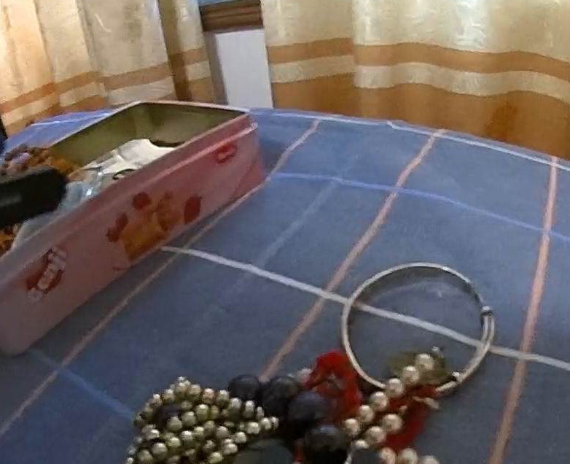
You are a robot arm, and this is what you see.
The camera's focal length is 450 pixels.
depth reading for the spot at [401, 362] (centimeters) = 15.8
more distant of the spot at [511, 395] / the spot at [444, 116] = spot at [444, 116]
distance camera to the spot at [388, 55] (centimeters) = 60.4
